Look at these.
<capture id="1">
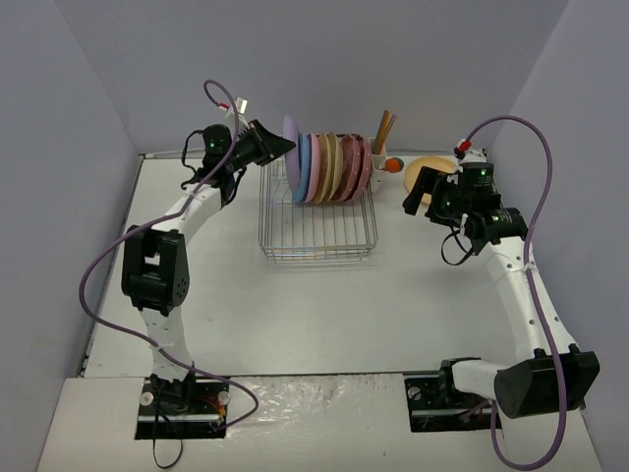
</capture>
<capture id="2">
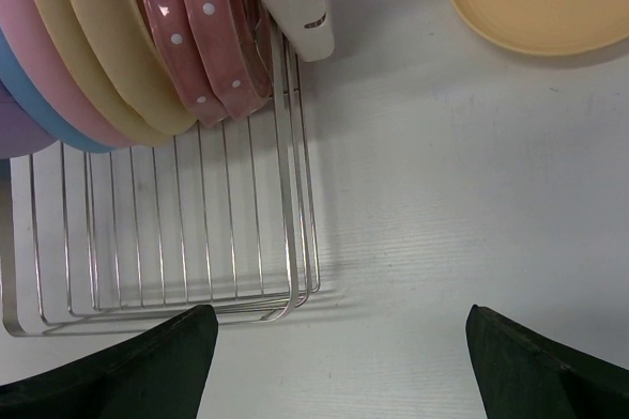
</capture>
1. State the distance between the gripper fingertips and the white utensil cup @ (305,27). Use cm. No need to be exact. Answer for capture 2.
25 centimetres
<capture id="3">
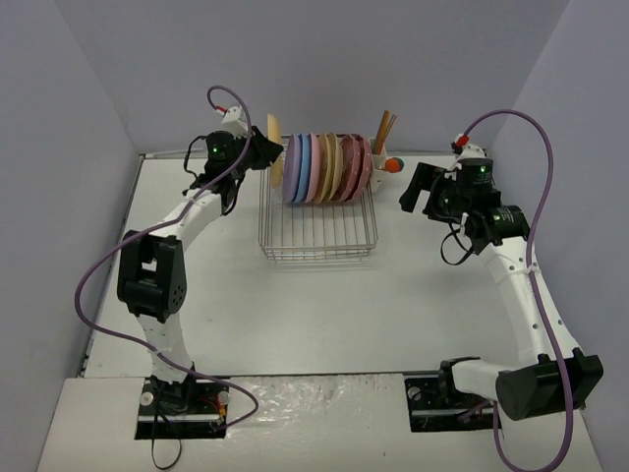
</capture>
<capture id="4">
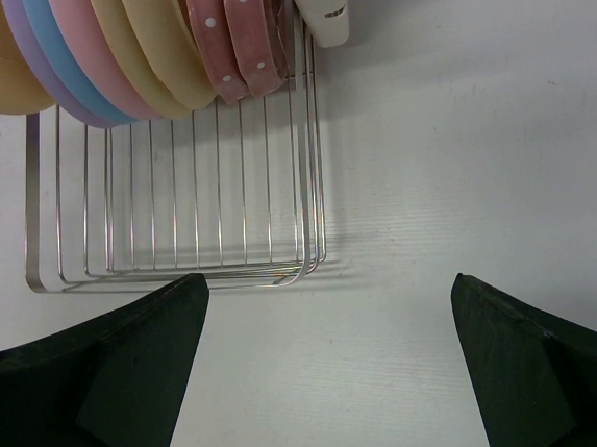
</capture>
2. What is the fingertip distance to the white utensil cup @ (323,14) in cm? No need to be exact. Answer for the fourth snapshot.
26 centimetres
